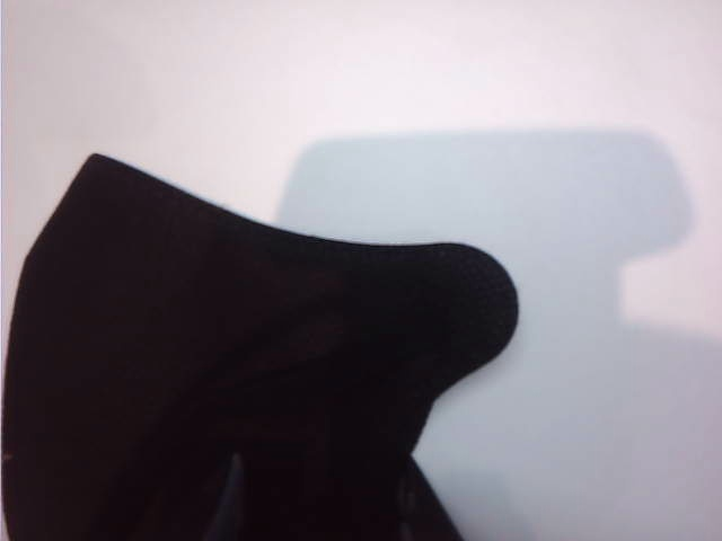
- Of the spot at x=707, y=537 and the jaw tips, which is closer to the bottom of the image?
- The spot at x=707, y=537 is nearer the bottom of the image than the jaw tips.
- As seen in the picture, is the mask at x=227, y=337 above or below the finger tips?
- The mask at x=227, y=337 appears above the finger tips in the picture.
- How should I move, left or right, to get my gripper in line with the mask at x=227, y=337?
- Left, I think.
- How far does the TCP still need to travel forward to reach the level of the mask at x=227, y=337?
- 21 mm ahead.
